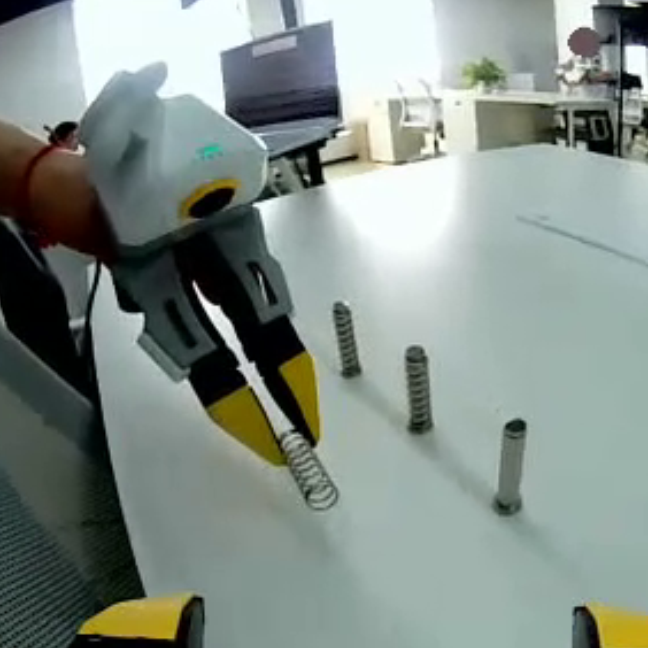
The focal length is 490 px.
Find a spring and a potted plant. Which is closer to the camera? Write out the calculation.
Spring: pixel (313, 483), depth ≈ 23.7 cm
Potted plant: pixel (481, 74), depth ≈ 390.9 cm
Comparison: 23.7 < 390.9
Answer: spring
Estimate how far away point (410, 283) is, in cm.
49.7
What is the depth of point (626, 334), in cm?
38.1
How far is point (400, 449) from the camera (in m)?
0.301
